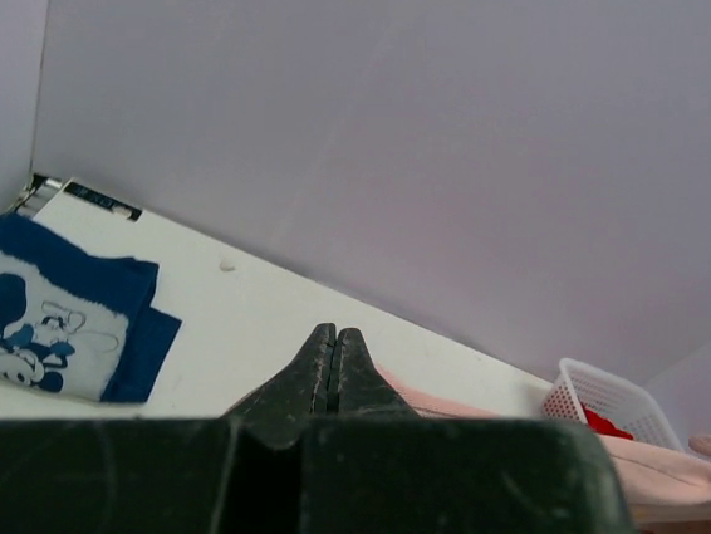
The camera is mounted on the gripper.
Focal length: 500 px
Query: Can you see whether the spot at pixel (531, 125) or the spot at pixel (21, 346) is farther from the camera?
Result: spot at pixel (531, 125)
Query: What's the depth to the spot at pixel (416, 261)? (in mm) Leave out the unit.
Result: 852
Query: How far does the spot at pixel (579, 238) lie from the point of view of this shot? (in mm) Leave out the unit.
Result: 807
